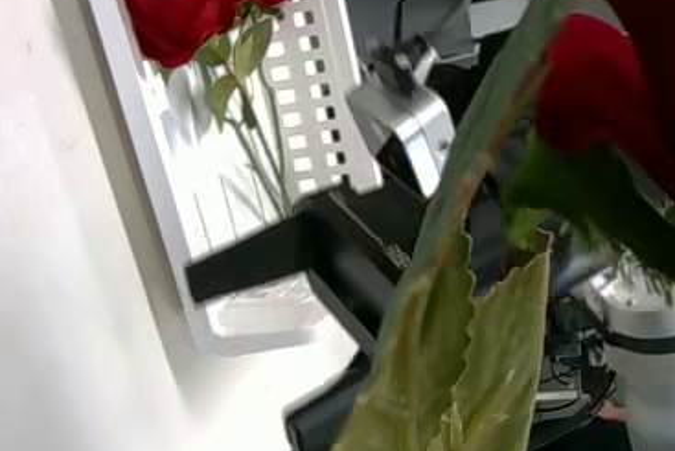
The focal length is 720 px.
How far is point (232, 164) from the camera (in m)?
0.70
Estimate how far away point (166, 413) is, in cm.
57.9
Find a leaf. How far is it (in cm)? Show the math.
Pixel: (247, 56)
Edges: (233, 68), (271, 30)
Size in pixels = sqrt((271 - 233)^2 + (68 - 30)^2) = 54 px
Physical size: about 4.8 cm
Distance from the camera = focal length * physical size / size in pixels = 720 * 4.8 / 54 = 64.0 cm
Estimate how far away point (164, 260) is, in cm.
59.7
